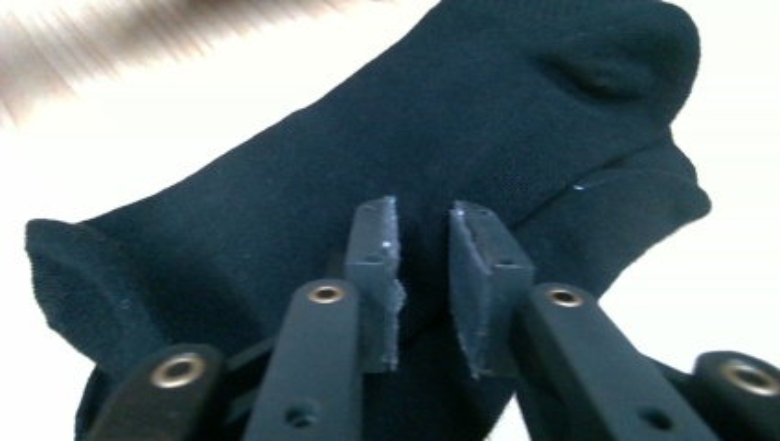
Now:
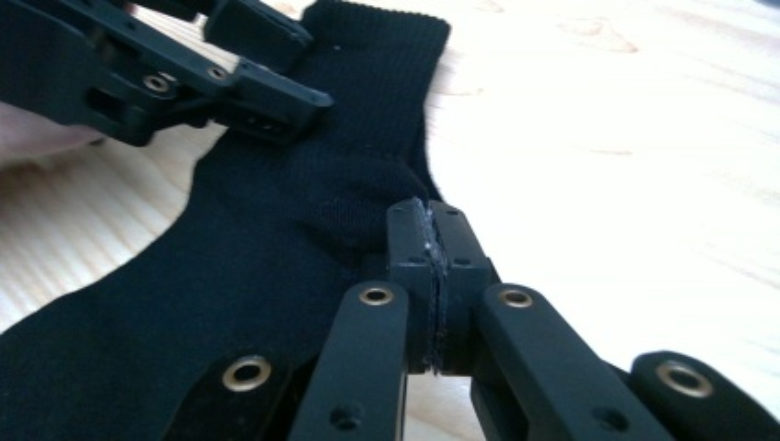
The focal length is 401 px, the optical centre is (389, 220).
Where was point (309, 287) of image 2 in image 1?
[581, 199]
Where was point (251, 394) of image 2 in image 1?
on the gripper
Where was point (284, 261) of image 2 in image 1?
[550, 167]
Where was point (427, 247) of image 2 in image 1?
moved
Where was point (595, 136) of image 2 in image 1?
out of view
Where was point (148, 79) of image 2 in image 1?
moved
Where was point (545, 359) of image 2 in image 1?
on the gripper
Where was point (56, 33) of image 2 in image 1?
moved
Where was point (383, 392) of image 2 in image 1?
on the gripper
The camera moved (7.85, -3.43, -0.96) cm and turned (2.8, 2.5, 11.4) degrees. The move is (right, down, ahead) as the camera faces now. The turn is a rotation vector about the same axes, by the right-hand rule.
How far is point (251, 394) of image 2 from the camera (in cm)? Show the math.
In image 1: it moves with the camera, so can't triangulate
Depth ≈ 5.4 cm
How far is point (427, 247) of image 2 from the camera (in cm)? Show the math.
In image 1: it moved, so can't triangulate
Depth ≈ 8.9 cm
